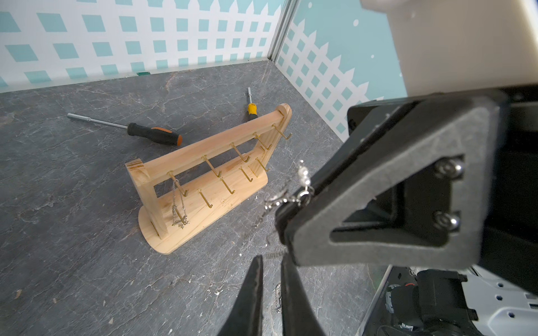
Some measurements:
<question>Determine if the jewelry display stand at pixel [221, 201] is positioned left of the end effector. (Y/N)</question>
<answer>Y.</answer>
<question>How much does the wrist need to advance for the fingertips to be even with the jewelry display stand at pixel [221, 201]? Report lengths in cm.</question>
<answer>Looks like 23.6 centimeters.</answer>
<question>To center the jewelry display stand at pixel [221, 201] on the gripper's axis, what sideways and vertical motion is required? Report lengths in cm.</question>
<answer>It's 9.8 centimeters left and 14.2 centimeters down.</answer>
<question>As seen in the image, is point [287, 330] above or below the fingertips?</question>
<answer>In the image, point [287, 330] is below the fingertips.</answer>
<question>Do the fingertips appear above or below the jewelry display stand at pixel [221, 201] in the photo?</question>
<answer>In the photo, the fingertips are below the jewelry display stand at pixel [221, 201].</answer>
